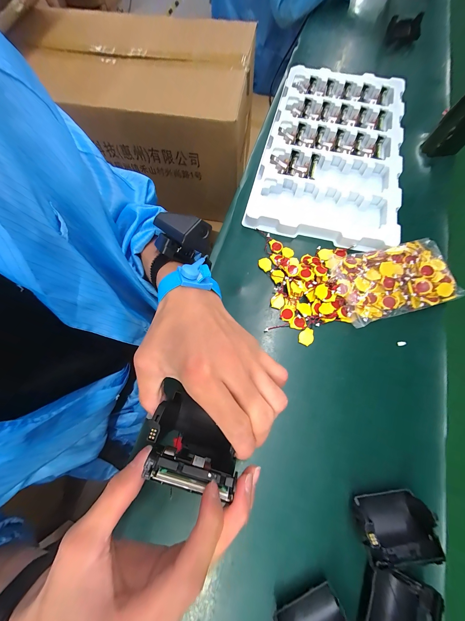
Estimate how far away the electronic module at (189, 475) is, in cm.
17.0
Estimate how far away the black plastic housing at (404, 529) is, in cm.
23.3
